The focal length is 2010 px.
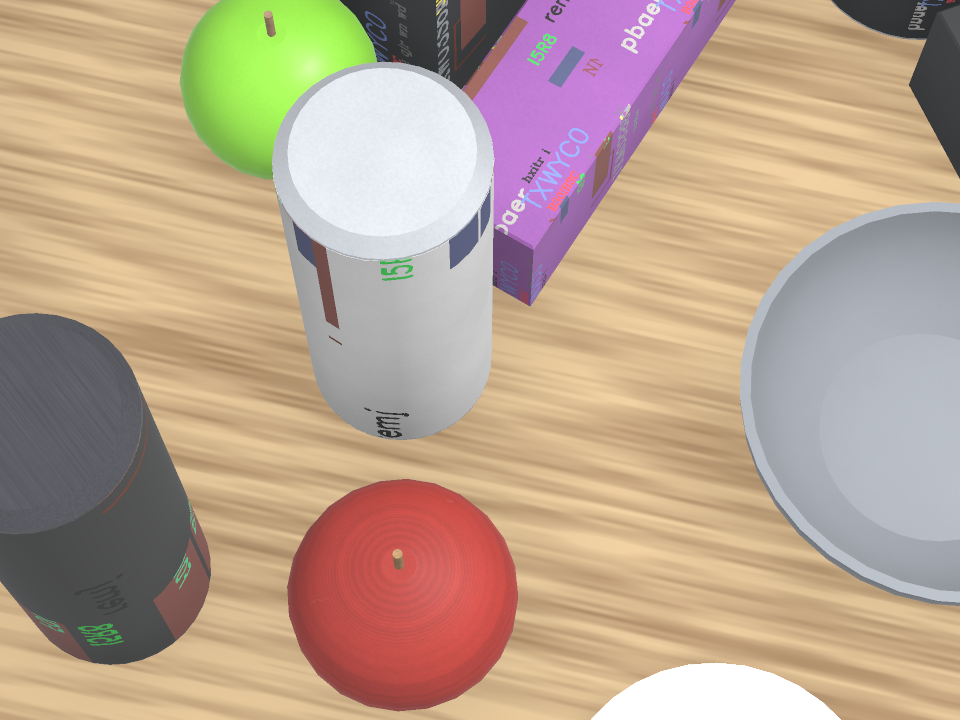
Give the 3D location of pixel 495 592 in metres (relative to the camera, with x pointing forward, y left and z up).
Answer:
(0.527, -0.004, -0.061)

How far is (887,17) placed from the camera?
0.63m

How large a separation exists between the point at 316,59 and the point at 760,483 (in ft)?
0.58

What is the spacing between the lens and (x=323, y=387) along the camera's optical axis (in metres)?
0.58

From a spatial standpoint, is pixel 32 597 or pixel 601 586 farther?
pixel 601 586

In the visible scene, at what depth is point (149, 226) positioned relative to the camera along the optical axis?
619mm

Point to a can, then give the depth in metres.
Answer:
(391,244), 0.470 metres

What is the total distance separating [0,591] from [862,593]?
0.808ft

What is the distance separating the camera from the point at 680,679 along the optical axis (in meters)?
0.56

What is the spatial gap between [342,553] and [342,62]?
0.493ft

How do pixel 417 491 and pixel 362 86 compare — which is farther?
pixel 417 491

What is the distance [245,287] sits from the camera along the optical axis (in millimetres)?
611

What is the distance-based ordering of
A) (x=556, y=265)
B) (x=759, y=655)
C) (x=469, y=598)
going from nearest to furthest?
(x=469, y=598), (x=759, y=655), (x=556, y=265)

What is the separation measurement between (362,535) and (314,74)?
0.462ft

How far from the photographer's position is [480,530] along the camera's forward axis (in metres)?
0.53

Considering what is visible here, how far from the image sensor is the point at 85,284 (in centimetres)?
61.1

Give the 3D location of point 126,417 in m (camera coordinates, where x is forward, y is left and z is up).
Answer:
(0.453, 0.080, -0.013)

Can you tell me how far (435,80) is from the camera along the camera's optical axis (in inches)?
19.10
